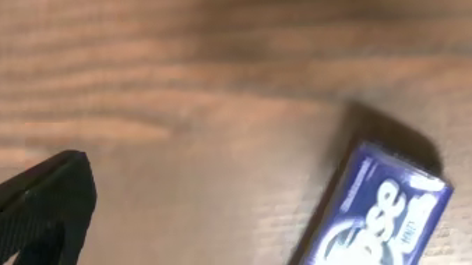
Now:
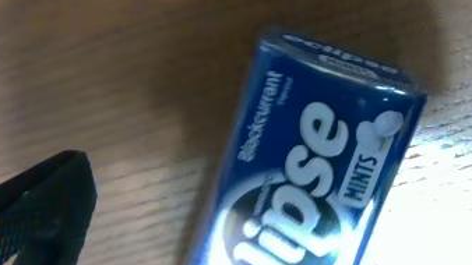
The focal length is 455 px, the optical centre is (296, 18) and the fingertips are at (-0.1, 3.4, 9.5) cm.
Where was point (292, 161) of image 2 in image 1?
[370, 215]
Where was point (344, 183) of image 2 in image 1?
[399, 234]
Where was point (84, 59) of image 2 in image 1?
[252, 137]
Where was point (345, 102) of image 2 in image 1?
[405, 184]
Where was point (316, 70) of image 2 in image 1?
[391, 162]
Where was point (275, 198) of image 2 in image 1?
[358, 237]
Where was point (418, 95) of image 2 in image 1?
[448, 188]
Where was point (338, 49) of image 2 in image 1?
[403, 155]
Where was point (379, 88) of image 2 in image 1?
[425, 179]
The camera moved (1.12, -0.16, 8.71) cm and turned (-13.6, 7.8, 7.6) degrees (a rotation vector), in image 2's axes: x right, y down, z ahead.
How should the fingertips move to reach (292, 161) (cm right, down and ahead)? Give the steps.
In image 1: (370, 215)
Lens distortion: small
Without the rotation = (370, 215) rotated by (13.6, -7.8, -7.6) degrees = (321, 89)
Disparity in y = 89 - 161 = -72 px
Pixels from centre = 89 - 18 = 71 px
Depth = (focal length · move down - pixels from centre · move ahead) / disparity = (455 · (-0.16) - 71 · 8.71) / (-72) = (-72.8 - 618.41) / (-72) = -691.21 / (-72) = 9.6 cm
Right of the camera = (x - centre x) · depth / focal length = (292 - 296) · 9.6 / 455 = -0.1 cm
Down from the camera = (y - centre y) · depth / focal length = (161 - 18) · 9.6 / 455 = 3.0 cm
Offset = (right, down, depth) - fingertips = (-0.1, 3.0, 9.6) - (-0.1, 3.4, 9.5) = (0.0, -0.4, 0.1) cm
If I closed now, would that point be between the fingertips? yes
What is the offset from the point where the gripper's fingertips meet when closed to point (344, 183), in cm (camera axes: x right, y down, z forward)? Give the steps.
In image 1: (399, 234)
Lens distortion: small
Without the rotation = (399, 234) rotated by (13.6, -7.8, -7.6) degrees = (348, 100)
Disparity in y = 100 - 183 = -83 px
Pixels from centre = 100 - 18 = 82 px
Depth = (focal length · move down - pixels from centre · move ahead) / disparity = (455 · (-0.16) - 82 · 8.71) / (-83) = (-72.8 - 714.22) / (-83) = -787.02 / (-83) = 9.5 cm
Right of the camera = (x - centre x) · depth / focal length = (344 - 296) · 9.5 / 455 = 1.0 cm
Down from the camera = (y - centre y) · depth / focal length = (183 - 18) · 9.5 / 455 = 3.4 cm
Offset = (right, down, depth) - fingertips = (1.0, 3.4, 9.5) - (-0.1, 3.4, 9.5) = (1.1, 0.0, 0.0) cm
If I closed now, would that point be between the fingertips? yes
